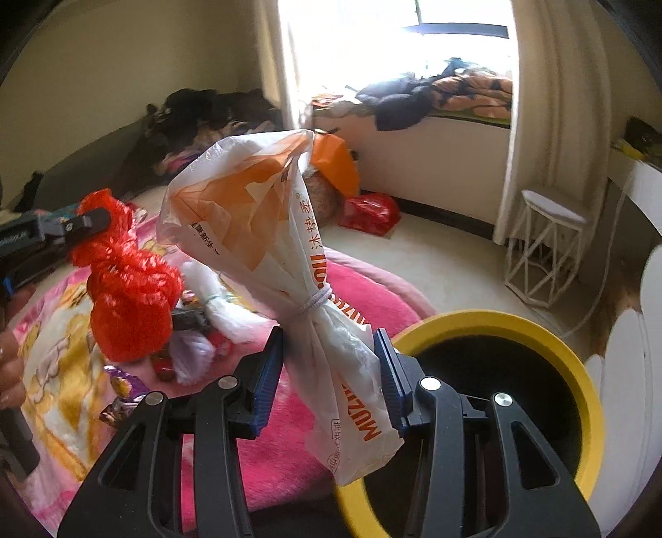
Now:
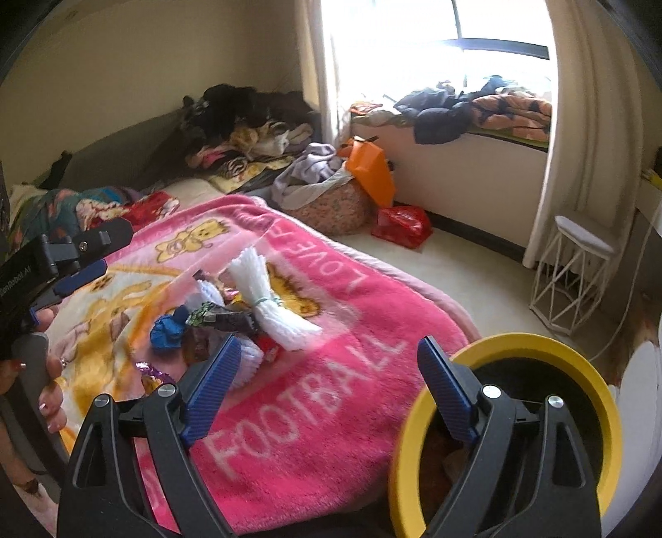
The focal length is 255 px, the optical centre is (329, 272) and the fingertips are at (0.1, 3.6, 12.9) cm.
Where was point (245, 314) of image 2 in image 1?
[197, 313]
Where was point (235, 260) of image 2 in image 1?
[187, 263]
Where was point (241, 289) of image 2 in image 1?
[194, 290]
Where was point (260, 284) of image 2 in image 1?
[209, 283]
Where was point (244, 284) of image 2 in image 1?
[195, 284]
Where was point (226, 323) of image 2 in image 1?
[180, 322]
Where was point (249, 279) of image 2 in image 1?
[199, 279]
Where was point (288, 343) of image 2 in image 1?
[234, 336]
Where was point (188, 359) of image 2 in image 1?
[153, 360]
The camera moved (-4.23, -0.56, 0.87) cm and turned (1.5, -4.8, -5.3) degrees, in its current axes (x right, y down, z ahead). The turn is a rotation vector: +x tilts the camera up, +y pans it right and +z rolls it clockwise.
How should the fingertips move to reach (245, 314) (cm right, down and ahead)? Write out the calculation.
Same point in image 1: (197, 313)
Lens distortion: too large to triangulate
Estimated depth ~ 25.3 cm
Right of the camera ~ -8.7 cm
Down from the camera ~ 4.4 cm
From the fingertips = (right, down, depth) - fingertips = (-8.7, 4.4, 25.3) - (0.1, 3.6, 12.9) = (-8.8, 0.8, 12.4) cm
Is that point where the fingertips would close? no
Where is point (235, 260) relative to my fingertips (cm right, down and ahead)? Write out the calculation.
Same point in image 1: (187, 263)
Lens distortion: too large to triangulate
Estimated depth ~ 29.9 cm
Right of the camera ~ -11.5 cm
Down from the camera ~ -1.4 cm
From the fingertips = (right, down, depth) - fingertips = (-11.5, -1.4, 29.9) - (0.1, 3.6, 12.9) = (-11.6, -5.0, 17.0) cm
Is that point where the fingertips would close? no
